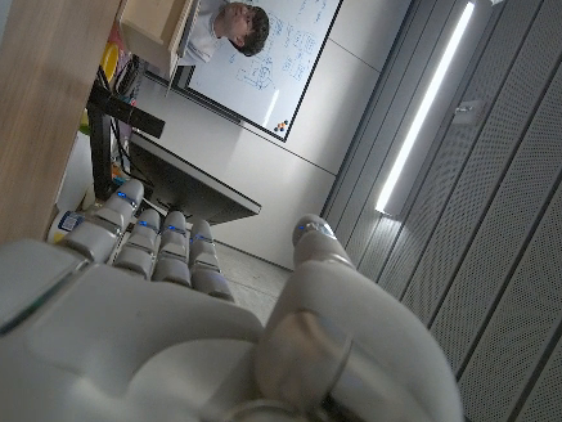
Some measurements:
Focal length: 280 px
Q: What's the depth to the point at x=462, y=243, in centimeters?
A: 152.9 centimeters.
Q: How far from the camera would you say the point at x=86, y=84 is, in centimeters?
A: 40.5 centimeters.
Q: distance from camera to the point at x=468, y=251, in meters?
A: 1.492 meters.
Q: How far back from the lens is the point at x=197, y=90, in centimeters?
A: 180.8 centimeters.
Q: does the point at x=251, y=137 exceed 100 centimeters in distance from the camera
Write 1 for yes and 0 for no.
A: 1
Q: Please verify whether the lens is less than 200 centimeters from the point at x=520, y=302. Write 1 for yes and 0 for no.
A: 1
